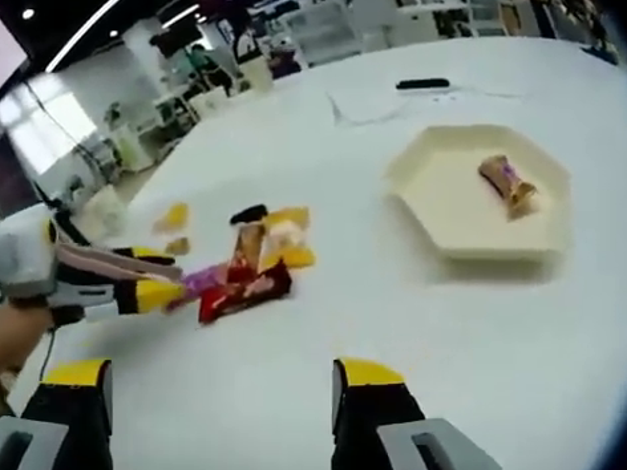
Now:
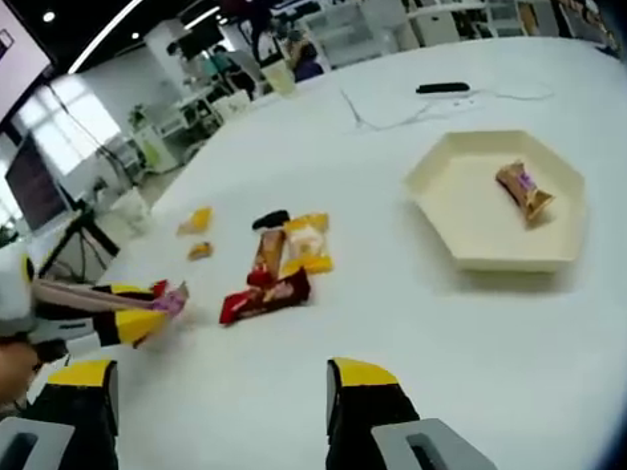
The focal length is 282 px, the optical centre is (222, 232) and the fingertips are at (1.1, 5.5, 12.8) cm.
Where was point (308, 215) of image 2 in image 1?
[287, 209]
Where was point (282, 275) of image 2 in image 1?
[261, 269]
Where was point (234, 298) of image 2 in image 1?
[213, 294]
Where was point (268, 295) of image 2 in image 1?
[249, 290]
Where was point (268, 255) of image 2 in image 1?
[247, 250]
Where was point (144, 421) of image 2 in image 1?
[127, 415]
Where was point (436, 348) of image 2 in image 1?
[422, 338]
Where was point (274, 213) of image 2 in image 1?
[252, 207]
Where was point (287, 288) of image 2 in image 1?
[267, 282]
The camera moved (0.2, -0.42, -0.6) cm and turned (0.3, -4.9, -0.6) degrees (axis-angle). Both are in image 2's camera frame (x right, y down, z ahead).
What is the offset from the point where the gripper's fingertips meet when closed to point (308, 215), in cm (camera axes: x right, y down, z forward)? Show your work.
In image 1: (287, 209)
Lens distortion: small
Without the rotation = (287, 209) rotated by (-0.3, 4.9, 0.6) degrees = (313, 211)
Shift in x = 313 - 308 = 5 px, too small to triangulate
Depth ~ 31.5 cm
Right of the camera ~ 10.0 cm
Down from the camera ~ -1.9 cm
From the fingertips = (right, down, depth) - fingertips = (10.0, -1.9, 31.5) - (1.1, 5.5, 12.8) = (8.9, -7.4, 18.7) cm
Is that point where the fingertips would close? no
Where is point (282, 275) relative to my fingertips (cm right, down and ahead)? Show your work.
In image 1: (261, 269)
Lens distortion: small
Without the rotation = (261, 269) rotated by (-0.3, 4.9, 0.6) degrees = (286, 272)
Shift in x = 286 - 282 = 4 px, too small to triangulate
Depth ~ 27.2 cm
Right of the camera ~ 5.9 cm
Down from the camera ~ 4.3 cm
From the fingertips = (right, down, depth) - fingertips = (5.9, 4.3, 27.2) - (1.1, 5.5, 12.8) = (4.8, -1.2, 14.4) cm
Is that point where the fingertips would close? no
